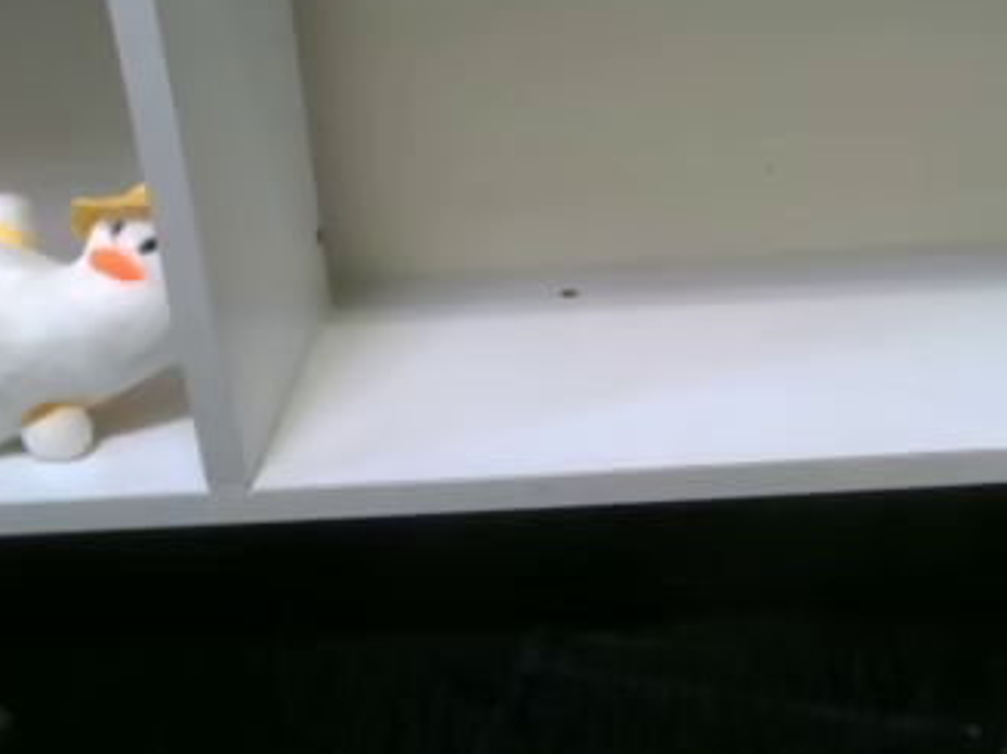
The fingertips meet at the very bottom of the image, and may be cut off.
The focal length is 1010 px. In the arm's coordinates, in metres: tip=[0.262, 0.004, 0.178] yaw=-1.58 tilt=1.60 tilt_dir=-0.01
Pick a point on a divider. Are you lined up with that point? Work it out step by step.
Divider: at (210, 170)
Where the gripper would land if it went straight down: below the picture
Offset right in the picture ≈ -0.089 m
Offset up in the picture ≈ 0.217 m
Picture right, in the arm's axes = (cos(yaw), sin(yaw)) = (cos(-1.58), sin(-1.58)) = (-0.009, -1.000)
Picture up, in the arm's axes = (-sin(yaw), cos(yaw)) = (1.000, -0.009)
Move = offset right × picture right + offset up × picture up = -0.089 × (-0.009, -1.000) + 0.217 × (1.000, -0.009) = (0.218, 0.087) m
Target = tip + move = (0.262, 0.004) + (0.218, 0.087) = (0.480, 0.091) m
Length of the move = √(0.218² + 0.087²) = 0.235 m
Lined up (within 0.02 m)? 0.235 ≥ 0.02, so no
